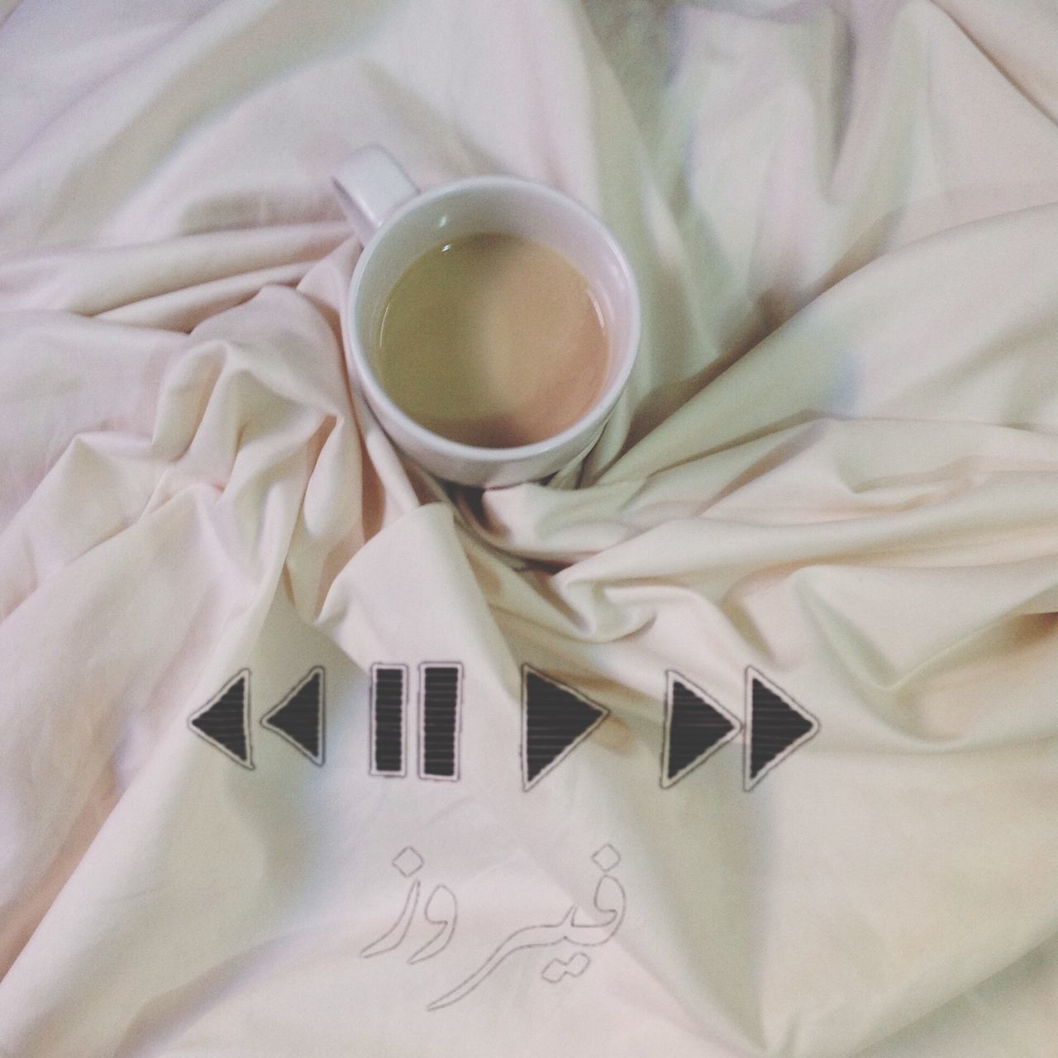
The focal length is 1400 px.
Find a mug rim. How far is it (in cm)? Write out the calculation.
Position in the image: (532, 446)
Opposite edges: (445, 184), (545, 453)
Span in pixels = sqrt((545 - 445)^2 + (453 - 184)^2) = 287 px
Physical span: about 8.0 cm
Depth = focal length * physical span / span in pixels = 1400 * 8.0 / 287 = 39.0 cm
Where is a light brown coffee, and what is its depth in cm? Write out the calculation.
Position in the image: (492, 340)
Opposite edges: (380, 331), (607, 354)
Span in pixels = sqrt((607 - 380)^2 + (354 - 331)^2) = 228 px
Physical span: about 7.0 cm
Depth = focal length * physical span / span in pixels = 1400 * 7.0 / 228 = 43.0 cm
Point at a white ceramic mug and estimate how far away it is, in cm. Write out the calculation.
Position in the image: (454, 218)
Opposite edges: (381, 148), (581, 456)
Span in pixels = sqrt((581 - 381)^2 + (456 - 148)^2) = 367 px
Physical span: about 10.6 cm
Depth = focal length * physical span / span in pixels = 1400 * 10.6 / 367 = 40.4 cm
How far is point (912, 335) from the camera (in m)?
0.432
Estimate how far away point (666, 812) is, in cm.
41.6
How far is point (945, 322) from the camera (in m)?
0.430
